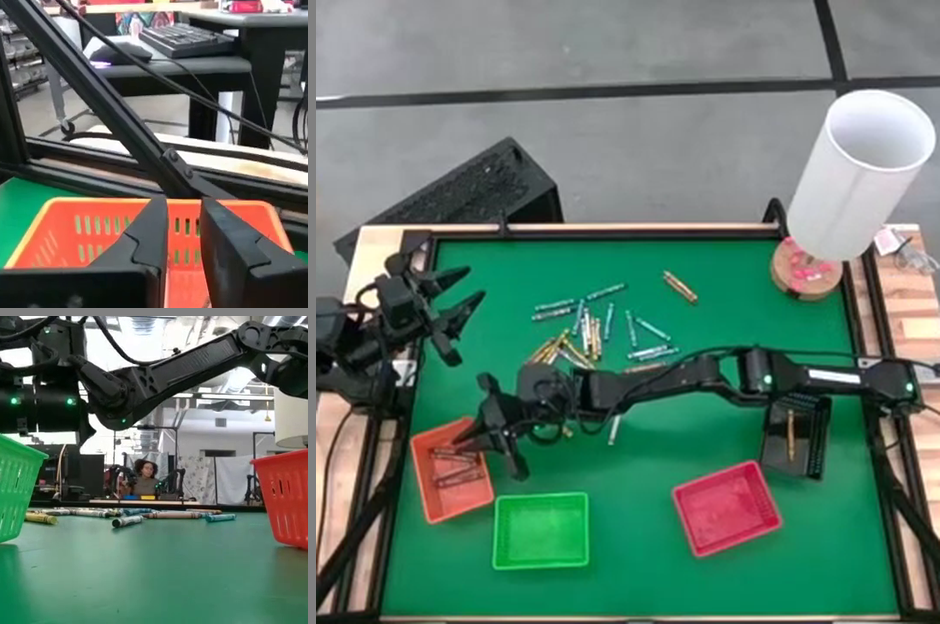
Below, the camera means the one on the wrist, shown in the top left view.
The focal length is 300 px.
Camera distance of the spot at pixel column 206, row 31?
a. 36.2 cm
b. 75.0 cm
b.
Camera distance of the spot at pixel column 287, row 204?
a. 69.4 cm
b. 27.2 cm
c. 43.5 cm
b.
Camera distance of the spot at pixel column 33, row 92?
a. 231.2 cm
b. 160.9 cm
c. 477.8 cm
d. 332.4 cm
d.
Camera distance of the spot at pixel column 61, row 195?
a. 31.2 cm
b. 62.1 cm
a.
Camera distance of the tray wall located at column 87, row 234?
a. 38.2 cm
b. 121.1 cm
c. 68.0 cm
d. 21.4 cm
d.
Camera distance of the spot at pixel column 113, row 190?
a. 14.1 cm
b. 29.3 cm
b.
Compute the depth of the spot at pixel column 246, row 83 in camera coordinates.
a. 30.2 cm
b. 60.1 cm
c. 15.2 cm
b.
